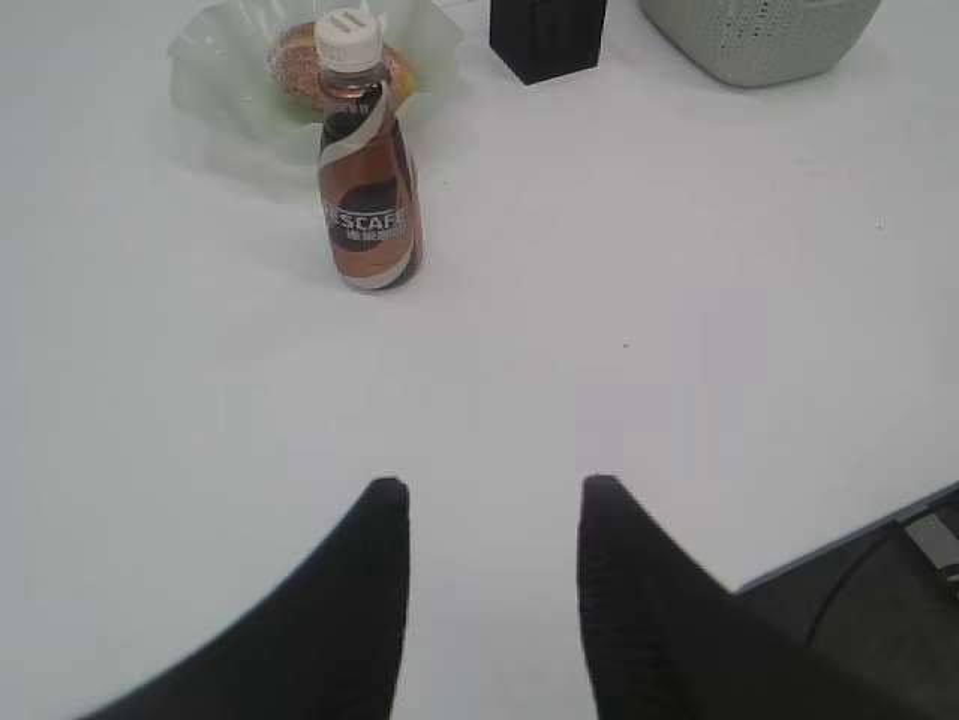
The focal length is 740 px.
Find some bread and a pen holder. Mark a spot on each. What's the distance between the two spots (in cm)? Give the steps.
Bread: at (291, 59), depth: about 54.9 cm
Pen holder: at (547, 38), depth: about 59.7 cm
Offset in the image plane: about 19.7 cm
Depth offset = 59.7 - 54.9 = 4.8 cm
Total distance = sqrt(offset in the image plane^2 + depth offset^2) = sqrt(19.7^2 + 4.8^2) = 20.3 cm
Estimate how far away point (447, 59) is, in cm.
57.5
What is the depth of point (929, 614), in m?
1.077
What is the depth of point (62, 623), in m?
0.342
